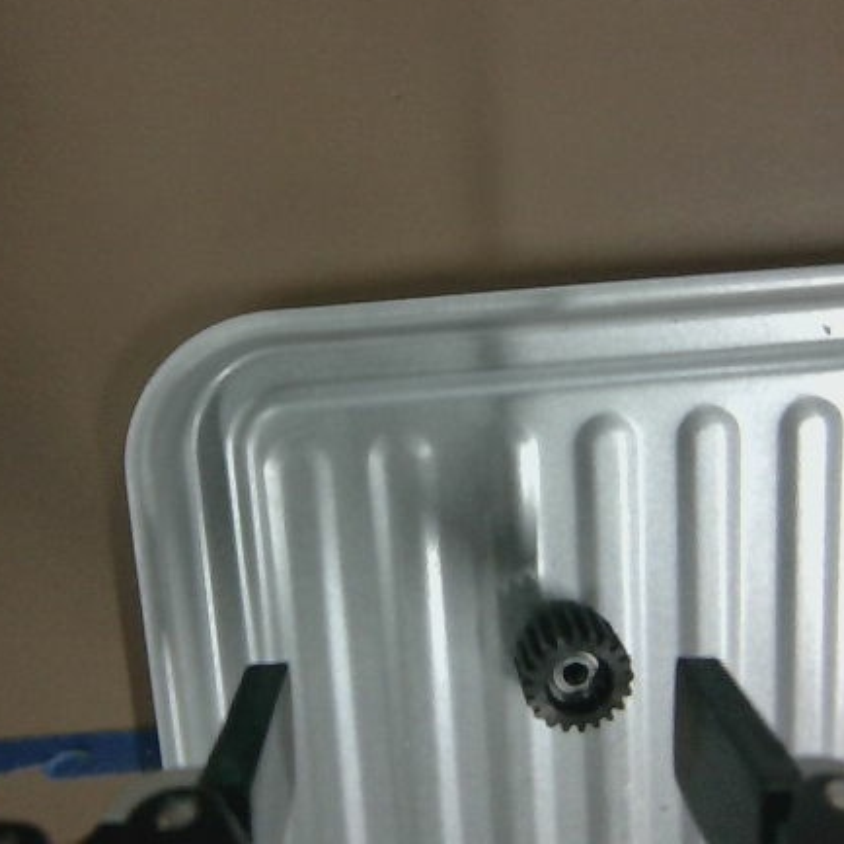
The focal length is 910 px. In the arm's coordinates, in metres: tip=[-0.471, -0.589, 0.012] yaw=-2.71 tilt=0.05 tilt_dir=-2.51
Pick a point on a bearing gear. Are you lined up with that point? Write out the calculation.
Bearing gear: pixel (570, 671)
Spot straight below the gripper: (467, 651)
Gap right in the image: about 0.019 m
Gap up in the image: about -0.001 m
Image right, in the arm's axes = (cos(yaw), sin(yaw)) = (cos(-2.71), sin(-2.71)) = (-0.908, -0.418)
Image up, in the arm's axes = (-sin(yaw), cos(yaw)) = (0.418, -0.908)
Move = gap right * image right + gap up * image up = 0.019 * (-0.908, -0.418) + (-0.001) * (0.418, -0.908) = (-0.018, -0.007) m
Target = tip + move = (-0.471, -0.589) + (-0.018, -0.007) = (-0.489, -0.596) m
Length of the move = sqrt((-0.018)^2 + (-0.007)^2) = 0.019 m
Lined up (within 0.02 m)? 0.019 < 0.02, so yes
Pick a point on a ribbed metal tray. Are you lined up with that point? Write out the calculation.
Ribbed metal tray: pixel (373, 474)
Spot straight below the gripper: (467, 651)
Gap right in the image: about -0.018 m
Gap up in the image: about 0.038 m
Image right, in the arm's axes = (cos(yaw), sin(yaw)) = (cos(-2.71), sin(-2.71)) = (-0.908, -0.418)
Image up, in the arm's axes = (-sin(yaw), cos(yaw)) = (0.418, -0.908)
Move = gap right * image right + gap up * image up = -0.018 * (-0.908, -0.418) + 0.038 * (0.418, -0.908) = (0.032, -0.027) m
Target = tip + move = (-0.471, -0.589) + (0.032, -0.027) = (-0.439, -0.616) m
Length of the move = sqrt(0.032^2 + (-0.027)^2) = 0.042 m
Lined up (within 0.02 m)? 0.042 >= 0.02, so no
